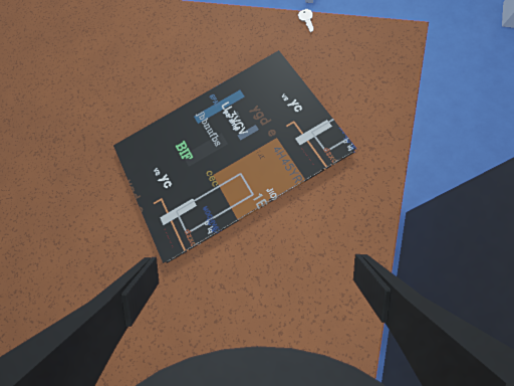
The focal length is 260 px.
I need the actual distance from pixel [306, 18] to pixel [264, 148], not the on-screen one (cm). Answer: 20 cm.
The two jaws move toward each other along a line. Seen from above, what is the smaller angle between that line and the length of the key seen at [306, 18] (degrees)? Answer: 78°.
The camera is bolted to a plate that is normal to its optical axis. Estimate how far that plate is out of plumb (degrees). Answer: 72°.
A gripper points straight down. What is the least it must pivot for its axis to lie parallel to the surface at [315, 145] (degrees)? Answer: 90°.
